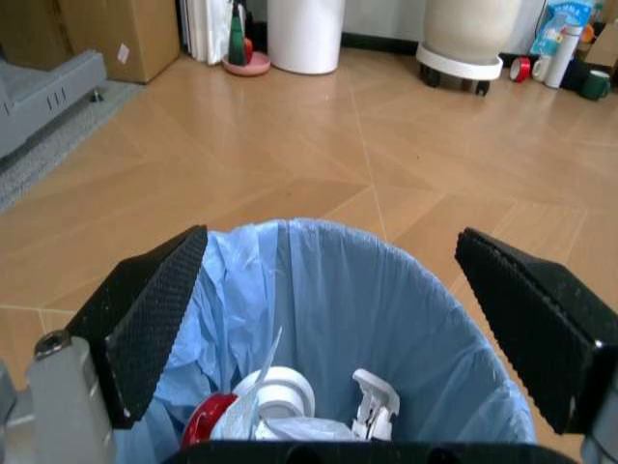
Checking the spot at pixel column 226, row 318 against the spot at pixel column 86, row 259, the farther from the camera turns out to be the spot at pixel column 86, row 259.
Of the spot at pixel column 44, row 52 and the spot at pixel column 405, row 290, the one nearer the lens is the spot at pixel column 405, row 290.
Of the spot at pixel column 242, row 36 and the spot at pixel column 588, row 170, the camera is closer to the spot at pixel column 588, row 170.
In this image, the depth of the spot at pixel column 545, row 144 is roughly 115 cm.
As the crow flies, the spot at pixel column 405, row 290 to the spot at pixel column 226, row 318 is 16 cm.
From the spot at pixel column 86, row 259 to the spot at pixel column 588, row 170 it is 146 cm.
